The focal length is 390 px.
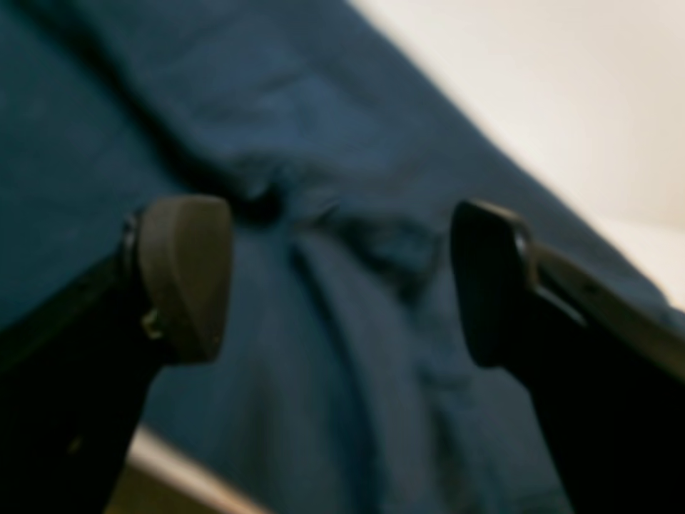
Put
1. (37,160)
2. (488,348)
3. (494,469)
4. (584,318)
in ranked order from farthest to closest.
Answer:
(494,469)
(37,160)
(488,348)
(584,318)

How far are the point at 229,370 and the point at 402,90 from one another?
0.159 m

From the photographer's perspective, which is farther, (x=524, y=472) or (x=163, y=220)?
(x=524, y=472)

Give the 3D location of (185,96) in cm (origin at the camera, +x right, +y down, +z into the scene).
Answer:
(-6.9, -7.1, 17.3)

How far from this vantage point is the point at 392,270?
0.196 metres

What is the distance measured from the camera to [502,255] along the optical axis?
79 millimetres

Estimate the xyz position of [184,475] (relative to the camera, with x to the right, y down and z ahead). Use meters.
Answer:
(-0.070, 0.096, 0.171)

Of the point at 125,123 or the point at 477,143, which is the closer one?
the point at 125,123

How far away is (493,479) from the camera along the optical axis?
207mm

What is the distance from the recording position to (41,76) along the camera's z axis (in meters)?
0.163

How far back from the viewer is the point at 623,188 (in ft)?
0.760

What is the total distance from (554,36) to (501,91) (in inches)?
1.92

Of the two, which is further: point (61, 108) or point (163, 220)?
point (61, 108)

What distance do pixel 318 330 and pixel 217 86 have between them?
121mm

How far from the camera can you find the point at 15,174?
15.9 centimetres

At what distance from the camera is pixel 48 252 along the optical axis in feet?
0.531

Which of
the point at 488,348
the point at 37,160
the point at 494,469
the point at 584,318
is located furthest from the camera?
the point at 494,469

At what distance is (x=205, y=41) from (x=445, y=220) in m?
0.141

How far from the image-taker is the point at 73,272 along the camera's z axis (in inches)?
6.47

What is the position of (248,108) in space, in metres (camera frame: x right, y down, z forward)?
(-0.043, -0.068, 0.179)

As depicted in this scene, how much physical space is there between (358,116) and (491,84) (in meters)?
0.079

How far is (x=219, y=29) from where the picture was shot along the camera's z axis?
17.6 centimetres

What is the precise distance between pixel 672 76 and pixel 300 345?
278 millimetres
